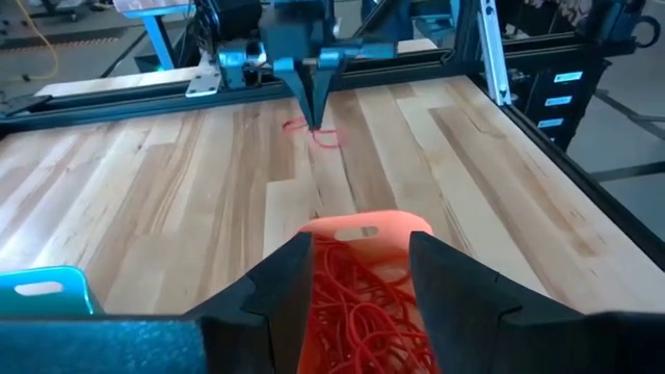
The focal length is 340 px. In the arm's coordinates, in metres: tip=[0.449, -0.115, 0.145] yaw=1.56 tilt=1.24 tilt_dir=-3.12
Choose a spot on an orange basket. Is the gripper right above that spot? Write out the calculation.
Orange basket: at (363, 224)
Where the gripper would land: below the image
Offset right in the image ≈ 0.002 m
Offset up in the image ≈ 0.104 m
Image right, in the arm's axes = (cos(yaw), sin(yaw)) = (cos(1.56), sin(1.56)) = (0.011, 1.000)
Image up, in the arm's axes = (-sin(yaw), cos(yaw)) = (-1.000, 0.011)
Move = offset right × image right + offset up × image up = 0.002 × (0.011, 1.000) + 0.104 × (-1.000, 0.011) = (-0.104, 0.003) m
Target = tip + move = (0.449, -0.115) + (-0.104, 0.003) = (0.345, -0.112) m
Distance to move = √((-0.104)² + 0.003²) = 0.104 m
Lined up (within 0.02 m)? 0.104 ≥ 0.02, so no
